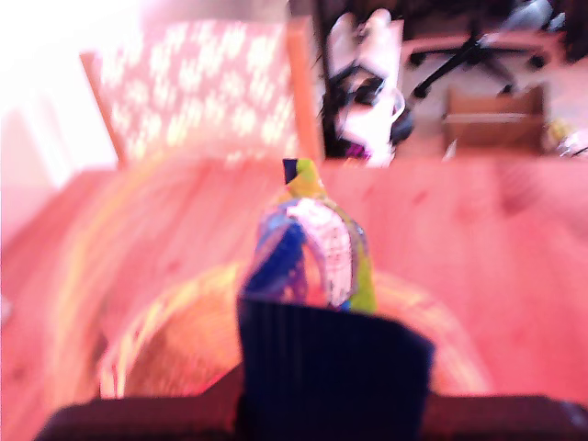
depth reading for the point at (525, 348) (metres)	0.34
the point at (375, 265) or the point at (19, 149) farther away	point at (19, 149)
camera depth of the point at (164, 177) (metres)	0.63
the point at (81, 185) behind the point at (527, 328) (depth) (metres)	0.30
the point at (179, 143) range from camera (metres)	0.65
